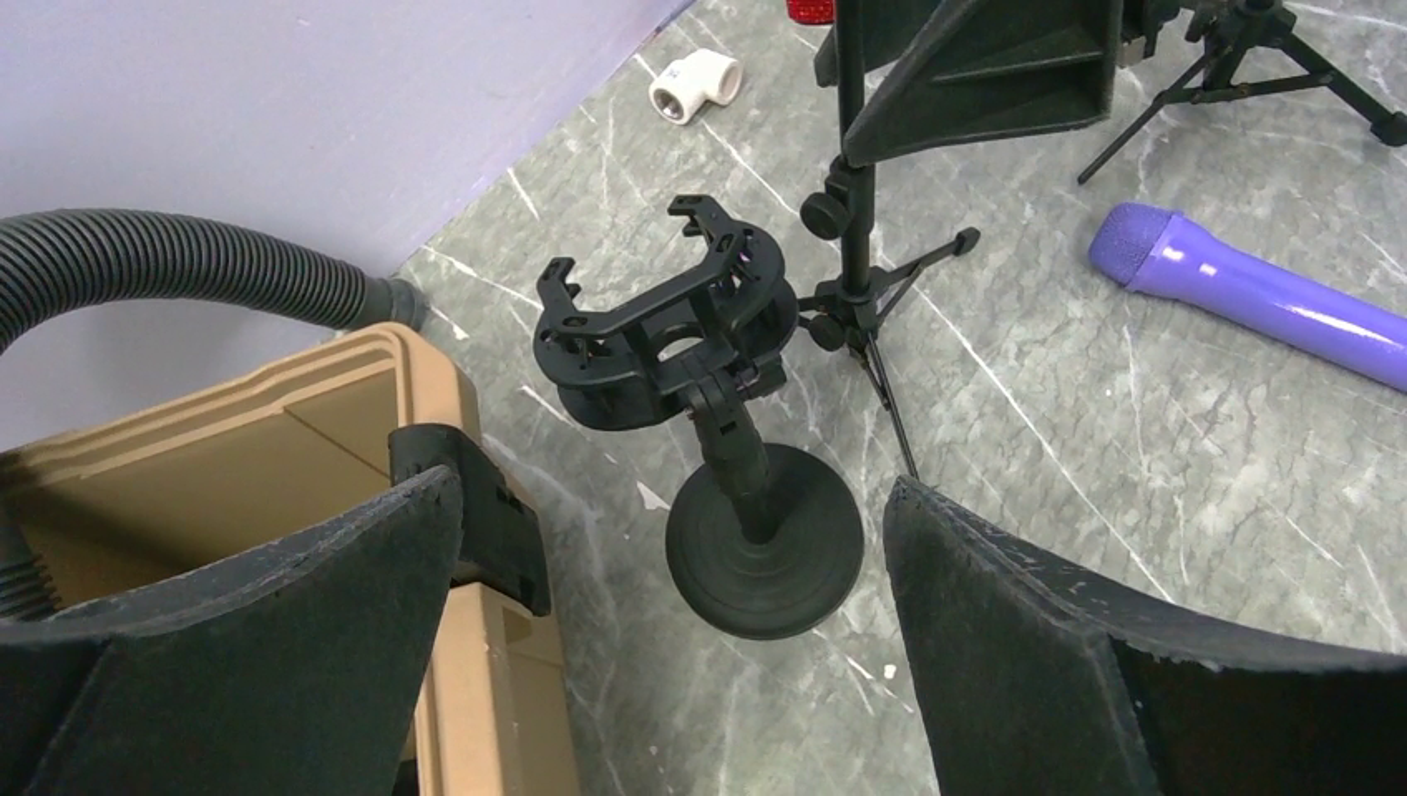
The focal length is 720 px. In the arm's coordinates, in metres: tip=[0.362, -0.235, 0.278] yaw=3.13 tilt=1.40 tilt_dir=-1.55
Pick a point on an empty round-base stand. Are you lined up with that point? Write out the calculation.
Empty round-base stand: pixel (730, 481)
Going straight down, the gripper lands at: (784, 675)
Gap right in the image ≈ -0.008 m
Gap up in the image ≈ 0.057 m
Image right, in the arm's axes = (cos(yaw), sin(yaw)) = (cos(3.13), sin(3.13)) = (-1.000, 0.012)
Image up, in the arm's axes = (-sin(yaw), cos(yaw)) = (-0.012, -1.000)
Move = gap right · image right + gap up · image up = -0.008 · (-1.000, 0.012) + 0.057 · (-0.012, -1.000) = (0.007, -0.057) m
Goal = tip + move = (0.362, -0.235) + (0.007, -0.057) = (0.369, -0.292) m
Distance to move = √(0.007² + (-0.057)²) = 0.057 m
Lined up (within 0.02 m)? 0.057 ≥ 0.02, so no
